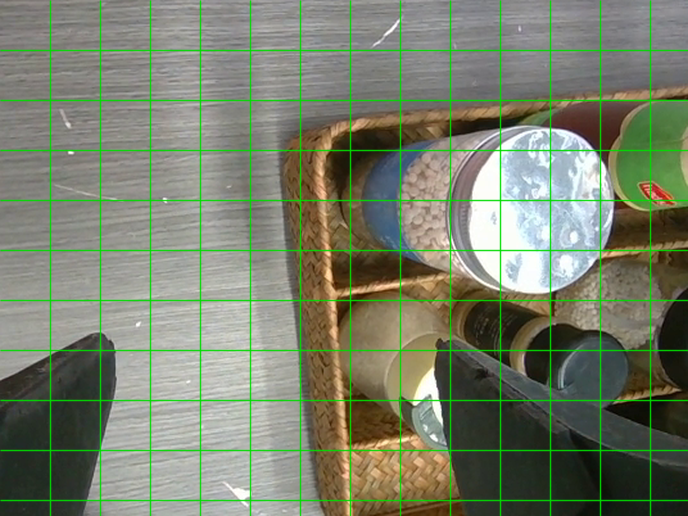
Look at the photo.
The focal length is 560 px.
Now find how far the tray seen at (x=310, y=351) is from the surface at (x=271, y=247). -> 6.4 cm
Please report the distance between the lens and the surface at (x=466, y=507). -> 12.5 cm
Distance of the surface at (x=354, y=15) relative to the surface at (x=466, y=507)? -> 27.5 cm
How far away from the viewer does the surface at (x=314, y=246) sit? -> 28.2 cm
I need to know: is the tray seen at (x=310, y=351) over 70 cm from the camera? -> no
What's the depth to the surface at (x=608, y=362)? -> 26.8 cm
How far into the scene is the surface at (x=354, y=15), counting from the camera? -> 32.1 cm
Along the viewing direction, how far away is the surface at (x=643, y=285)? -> 32.3 cm
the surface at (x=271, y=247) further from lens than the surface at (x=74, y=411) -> yes
